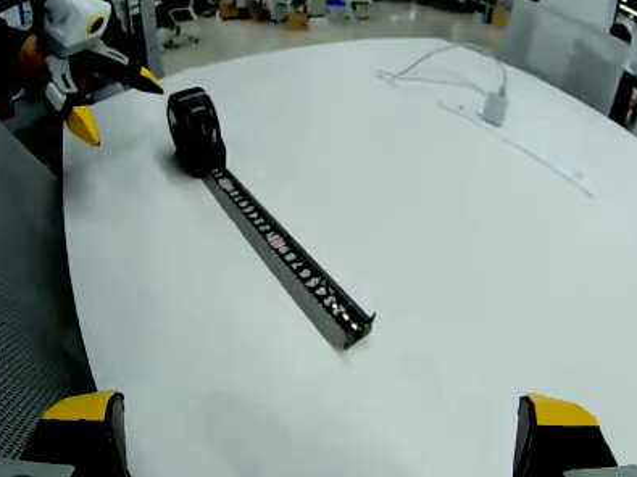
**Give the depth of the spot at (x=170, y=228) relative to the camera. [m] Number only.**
0.294

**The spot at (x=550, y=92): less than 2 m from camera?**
Yes

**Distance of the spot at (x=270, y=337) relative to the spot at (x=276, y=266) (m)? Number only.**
0.058

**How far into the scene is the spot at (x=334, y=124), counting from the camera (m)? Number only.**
0.443

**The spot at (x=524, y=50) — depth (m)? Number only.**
0.893

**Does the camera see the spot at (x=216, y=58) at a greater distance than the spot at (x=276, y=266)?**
Yes

